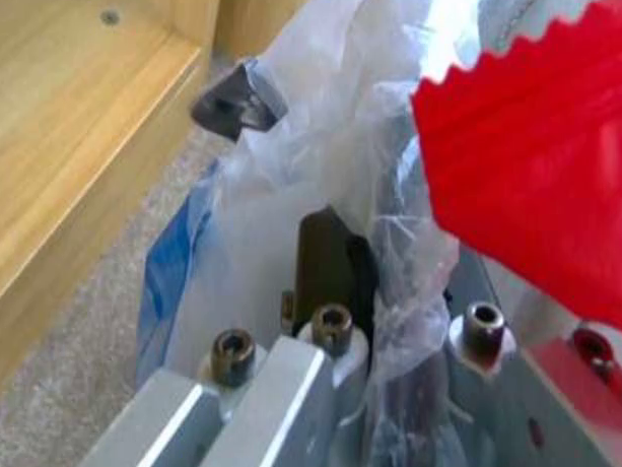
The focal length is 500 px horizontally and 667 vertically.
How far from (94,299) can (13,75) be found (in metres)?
0.143

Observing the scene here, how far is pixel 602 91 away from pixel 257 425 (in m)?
0.067

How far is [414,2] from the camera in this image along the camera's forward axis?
12.4 cm

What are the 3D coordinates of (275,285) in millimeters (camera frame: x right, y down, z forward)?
(-10, 11, 137)

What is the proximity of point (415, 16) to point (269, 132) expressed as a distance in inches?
2.02

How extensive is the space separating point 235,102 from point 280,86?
0.017 metres

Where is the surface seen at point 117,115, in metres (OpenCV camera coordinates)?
(-0.151, -0.069, 0.390)

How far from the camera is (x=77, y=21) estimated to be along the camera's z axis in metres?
0.412

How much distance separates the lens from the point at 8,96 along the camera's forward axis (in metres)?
0.364

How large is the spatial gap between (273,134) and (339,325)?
6.4 cm

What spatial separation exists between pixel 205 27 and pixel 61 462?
0.283 metres

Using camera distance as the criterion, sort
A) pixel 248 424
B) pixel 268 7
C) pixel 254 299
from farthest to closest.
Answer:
1. pixel 268 7
2. pixel 254 299
3. pixel 248 424

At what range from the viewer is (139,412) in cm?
8.1

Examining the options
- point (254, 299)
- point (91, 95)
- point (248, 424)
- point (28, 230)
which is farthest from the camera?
point (91, 95)

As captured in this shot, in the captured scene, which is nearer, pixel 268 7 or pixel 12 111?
pixel 12 111

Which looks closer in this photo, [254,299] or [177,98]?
[254,299]

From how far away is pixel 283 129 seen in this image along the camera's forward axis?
0.147 m

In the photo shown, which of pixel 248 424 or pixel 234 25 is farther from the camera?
pixel 234 25

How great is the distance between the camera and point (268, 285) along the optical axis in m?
0.139

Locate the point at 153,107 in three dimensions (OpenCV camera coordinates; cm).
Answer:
(-12.8, -7.8, 40.7)

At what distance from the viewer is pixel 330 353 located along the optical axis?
0.320 ft

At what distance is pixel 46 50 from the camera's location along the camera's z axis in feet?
1.282

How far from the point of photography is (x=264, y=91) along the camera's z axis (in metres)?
0.161
